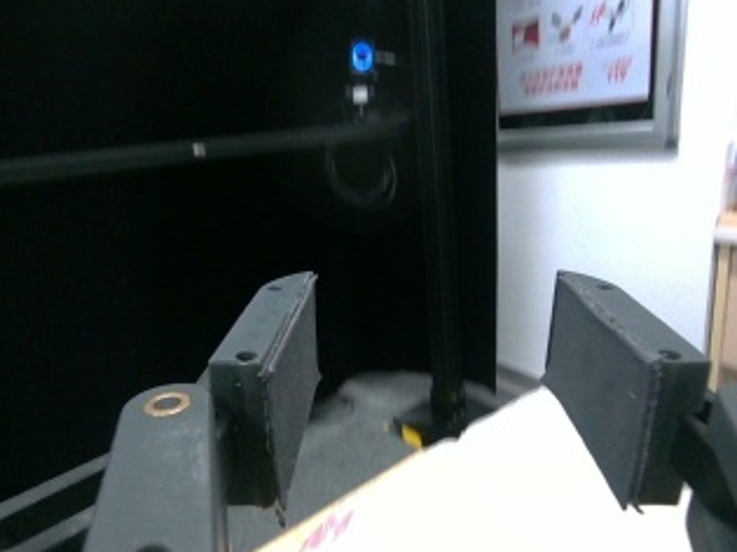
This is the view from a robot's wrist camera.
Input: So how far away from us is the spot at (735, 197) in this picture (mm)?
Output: Its depth is about 1278mm.
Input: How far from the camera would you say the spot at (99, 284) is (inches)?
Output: I'd say 48in.
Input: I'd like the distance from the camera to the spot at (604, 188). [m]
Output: Approximately 1.48m.
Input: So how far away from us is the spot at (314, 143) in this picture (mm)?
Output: Looks like 1421mm.
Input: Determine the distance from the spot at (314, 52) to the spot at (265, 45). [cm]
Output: That's roughly 14cm.
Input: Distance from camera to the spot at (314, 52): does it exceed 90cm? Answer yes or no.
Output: yes
